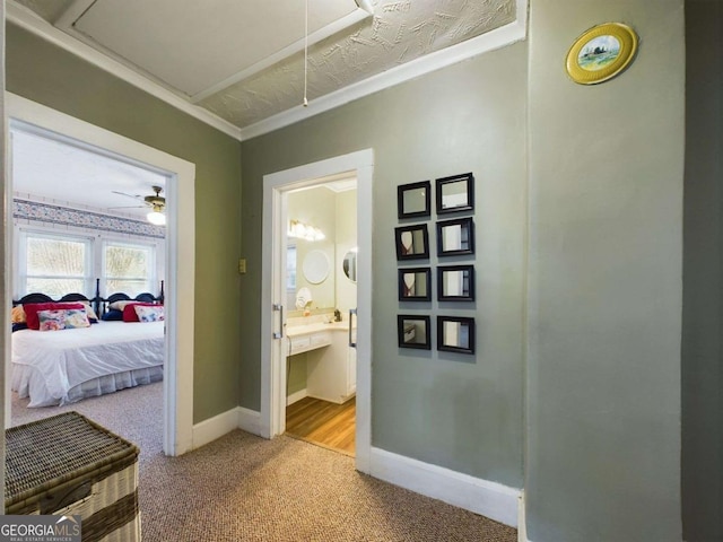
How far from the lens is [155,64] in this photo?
6.28ft

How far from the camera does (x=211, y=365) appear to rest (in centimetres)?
247

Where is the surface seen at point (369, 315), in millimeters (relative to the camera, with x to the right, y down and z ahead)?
(52, 272, 2057)

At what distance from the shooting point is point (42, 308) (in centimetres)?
419

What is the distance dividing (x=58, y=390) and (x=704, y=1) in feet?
16.0

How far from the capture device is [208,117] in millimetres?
2439

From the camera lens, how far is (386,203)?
202cm

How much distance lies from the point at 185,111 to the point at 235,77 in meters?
0.54

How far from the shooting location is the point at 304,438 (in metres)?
2.52

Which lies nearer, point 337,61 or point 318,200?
point 337,61

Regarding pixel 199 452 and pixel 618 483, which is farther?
pixel 199 452

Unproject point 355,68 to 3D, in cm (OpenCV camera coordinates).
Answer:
(-4, -117, 196)

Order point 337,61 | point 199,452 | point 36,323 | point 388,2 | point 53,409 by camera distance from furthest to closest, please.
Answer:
point 36,323
point 53,409
point 199,452
point 337,61
point 388,2

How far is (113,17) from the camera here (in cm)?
159

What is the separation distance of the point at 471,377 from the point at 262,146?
7.14 feet

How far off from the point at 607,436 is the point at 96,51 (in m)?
2.92

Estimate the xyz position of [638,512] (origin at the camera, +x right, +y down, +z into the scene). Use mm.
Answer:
(911, 792, 1110)

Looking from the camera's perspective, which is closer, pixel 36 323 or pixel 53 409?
pixel 53 409

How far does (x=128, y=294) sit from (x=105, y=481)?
566 centimetres

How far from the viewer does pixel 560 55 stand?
1.24m

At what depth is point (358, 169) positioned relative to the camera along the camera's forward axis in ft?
6.90

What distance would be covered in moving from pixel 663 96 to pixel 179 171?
2488mm

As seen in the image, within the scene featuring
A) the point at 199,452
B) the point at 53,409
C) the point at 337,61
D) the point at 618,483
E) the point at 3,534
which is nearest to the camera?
the point at 3,534
